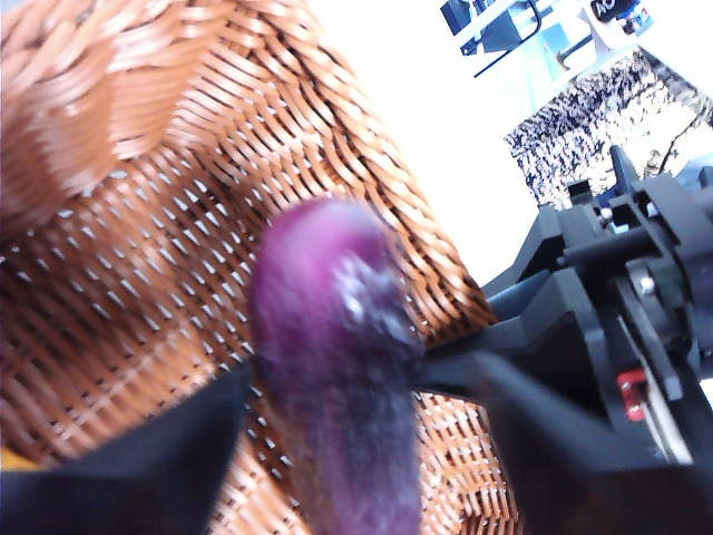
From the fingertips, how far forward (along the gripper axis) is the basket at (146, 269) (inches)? Estimated 3.5 in.
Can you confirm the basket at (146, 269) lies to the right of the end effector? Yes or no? no
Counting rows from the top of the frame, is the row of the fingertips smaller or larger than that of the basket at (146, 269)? The row number is larger for the fingertips.
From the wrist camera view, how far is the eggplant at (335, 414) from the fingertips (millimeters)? About 14 mm.
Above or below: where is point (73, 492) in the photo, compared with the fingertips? Point (73, 492) appears below the fingertips in the photo.
